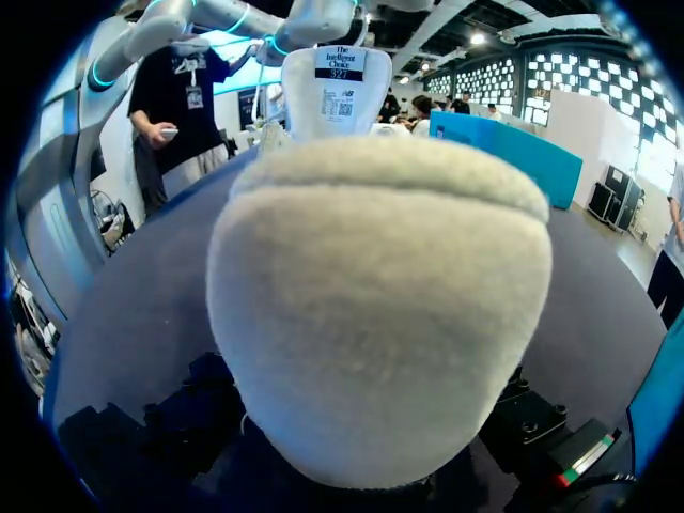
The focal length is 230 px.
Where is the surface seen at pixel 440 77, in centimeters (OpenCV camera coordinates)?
(211.9, -468.4, 394.2)

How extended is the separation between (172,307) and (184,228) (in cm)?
16.3

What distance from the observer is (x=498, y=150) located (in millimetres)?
299

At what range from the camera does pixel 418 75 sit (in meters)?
4.04

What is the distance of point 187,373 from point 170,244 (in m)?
0.20

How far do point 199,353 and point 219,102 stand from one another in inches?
189.41

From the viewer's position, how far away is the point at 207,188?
378 millimetres

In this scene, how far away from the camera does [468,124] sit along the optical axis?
1.168ft

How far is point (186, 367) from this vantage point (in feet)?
0.35

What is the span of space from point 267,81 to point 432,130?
1.57m

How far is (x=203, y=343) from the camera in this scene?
0.406 ft

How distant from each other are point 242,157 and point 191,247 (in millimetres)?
521

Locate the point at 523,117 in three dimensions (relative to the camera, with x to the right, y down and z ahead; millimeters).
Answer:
(4718, -4143, 4034)

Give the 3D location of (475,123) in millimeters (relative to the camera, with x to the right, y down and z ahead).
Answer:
(230, -272, 333)

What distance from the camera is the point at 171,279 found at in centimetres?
17.1

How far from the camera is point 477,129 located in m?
0.33

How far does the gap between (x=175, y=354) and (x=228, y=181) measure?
0.41m

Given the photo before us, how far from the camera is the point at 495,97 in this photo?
417.0 cm
